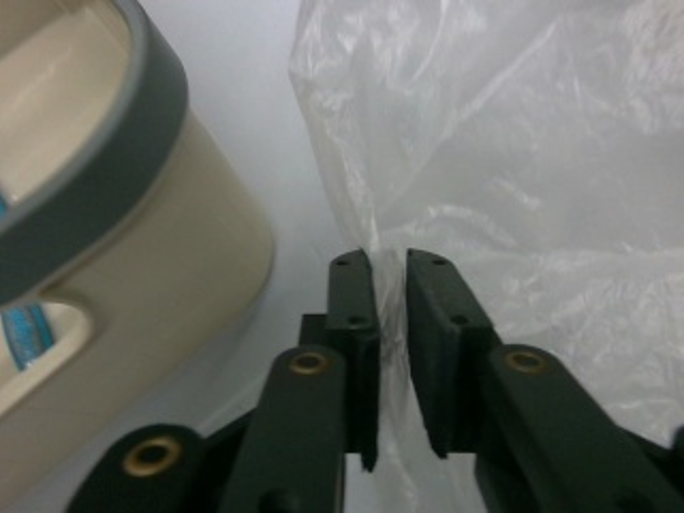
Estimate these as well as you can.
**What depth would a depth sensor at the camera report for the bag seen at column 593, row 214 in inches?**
5.4

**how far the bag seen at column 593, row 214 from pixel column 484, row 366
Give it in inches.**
3.5

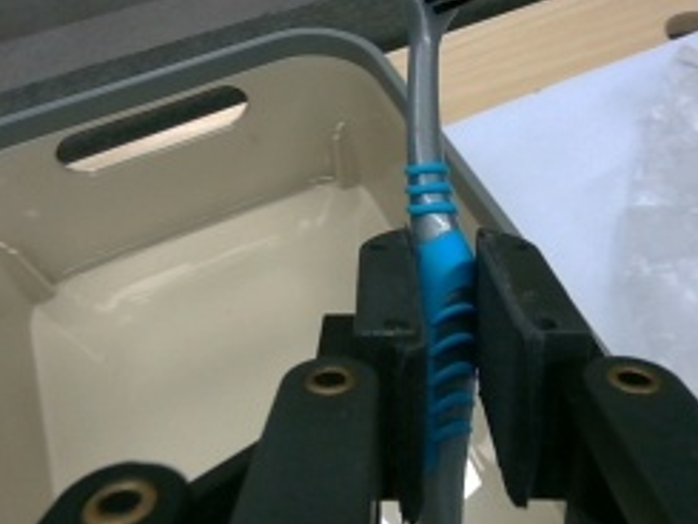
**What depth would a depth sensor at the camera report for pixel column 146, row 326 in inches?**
11.5

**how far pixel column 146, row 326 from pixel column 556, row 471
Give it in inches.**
9.7

